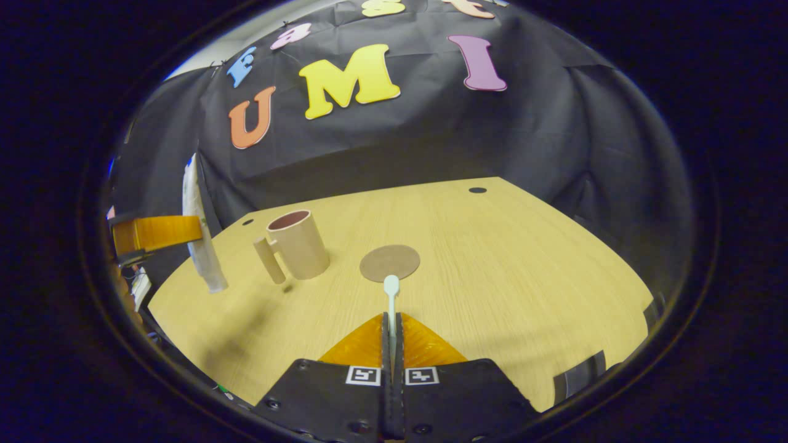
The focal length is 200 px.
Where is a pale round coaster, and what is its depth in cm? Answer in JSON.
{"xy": [392, 260], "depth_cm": 28.2}
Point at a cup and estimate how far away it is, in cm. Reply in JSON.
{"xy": [297, 242], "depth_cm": 23.4}
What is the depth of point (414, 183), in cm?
66.7
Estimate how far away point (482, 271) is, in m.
0.227
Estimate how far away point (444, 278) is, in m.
0.230
